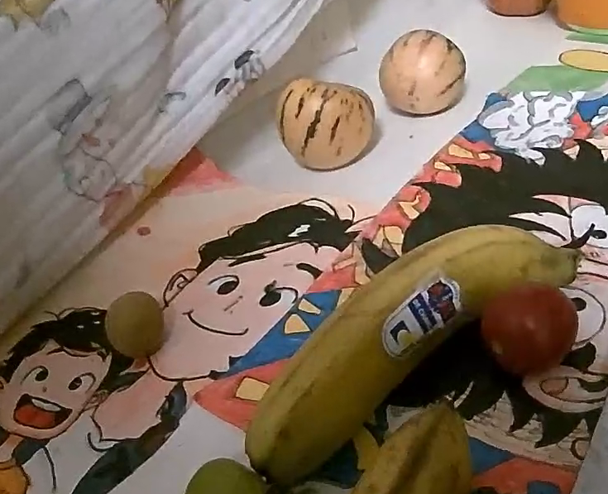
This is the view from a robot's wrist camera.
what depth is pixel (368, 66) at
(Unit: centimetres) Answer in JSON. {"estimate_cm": 44.7}
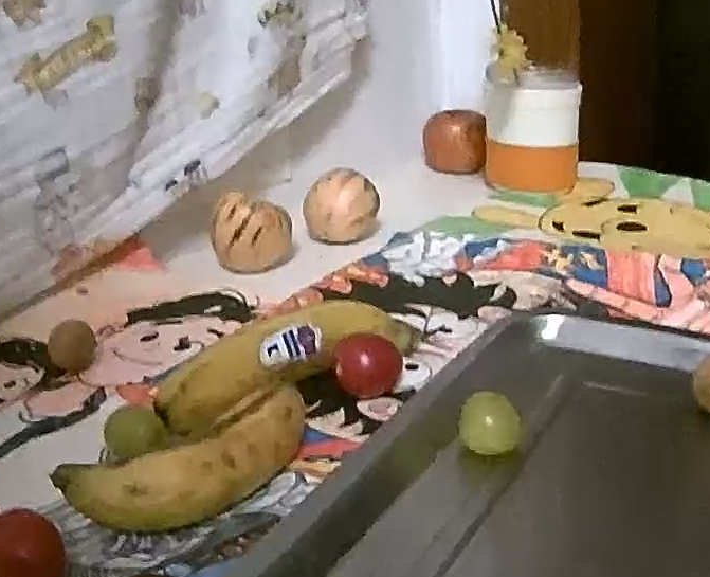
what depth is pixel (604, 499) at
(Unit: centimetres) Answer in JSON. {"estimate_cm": 28.0}
